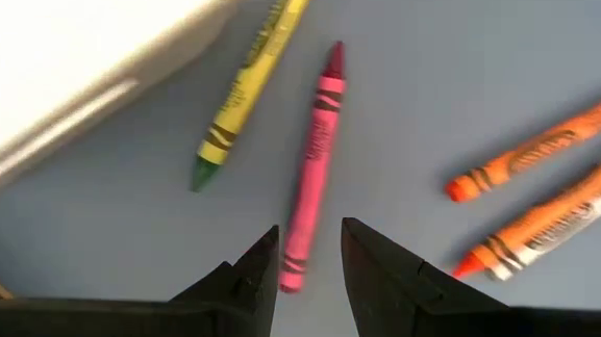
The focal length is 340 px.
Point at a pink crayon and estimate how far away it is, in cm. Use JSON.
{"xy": [331, 81], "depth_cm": 11.1}
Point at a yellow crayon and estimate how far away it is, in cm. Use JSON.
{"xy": [286, 10], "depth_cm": 10.2}
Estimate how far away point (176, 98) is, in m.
0.113
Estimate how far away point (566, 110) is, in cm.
13.0
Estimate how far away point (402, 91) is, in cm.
12.1
